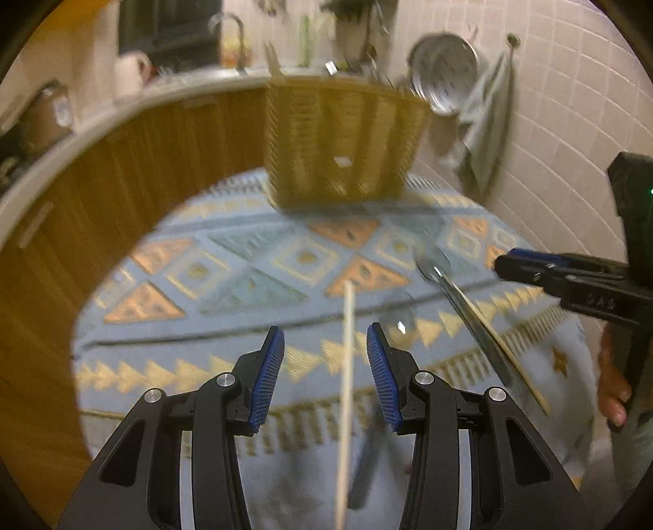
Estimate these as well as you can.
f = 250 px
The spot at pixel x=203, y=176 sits 101.8 centimeters from the camera.
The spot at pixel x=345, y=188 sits 28.7 centimeters from the camera.
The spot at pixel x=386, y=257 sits 25.1 centimeters from the camera.
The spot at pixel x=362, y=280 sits 22.6 centimeters from the camera.
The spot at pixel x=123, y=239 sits 64.6 centimeters from the camera.
